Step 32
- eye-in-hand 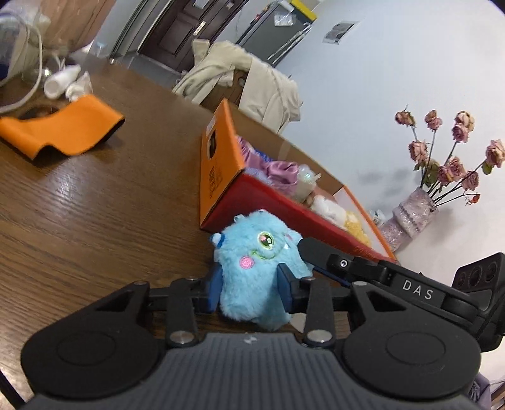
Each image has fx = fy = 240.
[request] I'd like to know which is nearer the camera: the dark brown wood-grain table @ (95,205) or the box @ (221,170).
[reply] the dark brown wood-grain table
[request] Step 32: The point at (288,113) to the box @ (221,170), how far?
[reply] 92.7 cm
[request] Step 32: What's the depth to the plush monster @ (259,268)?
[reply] 15.5 cm
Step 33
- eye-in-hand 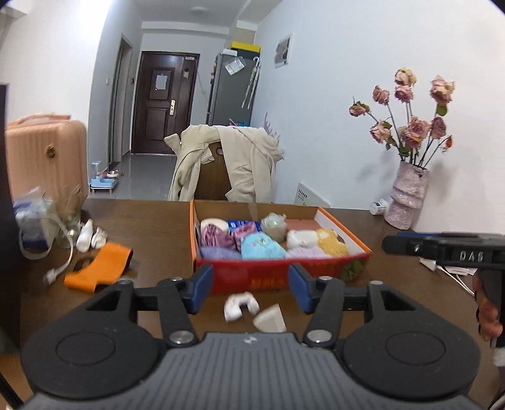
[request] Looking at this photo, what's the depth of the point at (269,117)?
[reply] 233.1 cm
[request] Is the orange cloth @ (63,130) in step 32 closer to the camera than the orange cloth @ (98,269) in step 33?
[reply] yes
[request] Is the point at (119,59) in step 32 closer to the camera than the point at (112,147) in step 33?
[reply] yes
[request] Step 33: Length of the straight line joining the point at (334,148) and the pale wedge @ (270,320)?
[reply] 122.1 cm
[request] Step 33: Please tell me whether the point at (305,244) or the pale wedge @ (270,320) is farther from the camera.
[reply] the point at (305,244)
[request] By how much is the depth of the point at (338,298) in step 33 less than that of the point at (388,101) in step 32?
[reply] 94.3 cm
